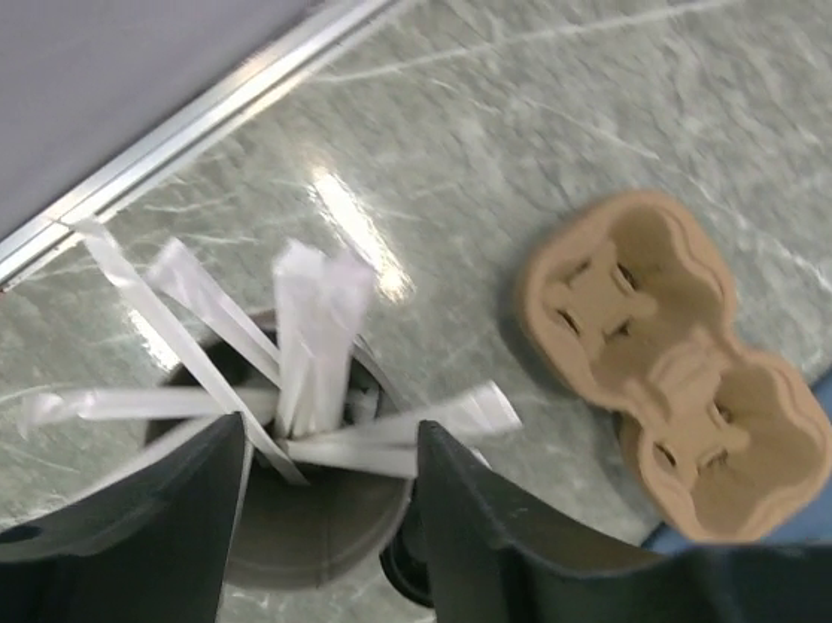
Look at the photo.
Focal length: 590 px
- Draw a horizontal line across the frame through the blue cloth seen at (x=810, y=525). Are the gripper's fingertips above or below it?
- Above
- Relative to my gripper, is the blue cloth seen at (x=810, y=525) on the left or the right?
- Right
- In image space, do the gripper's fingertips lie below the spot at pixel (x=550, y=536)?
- No
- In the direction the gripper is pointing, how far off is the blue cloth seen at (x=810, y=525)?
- 8.8 cm
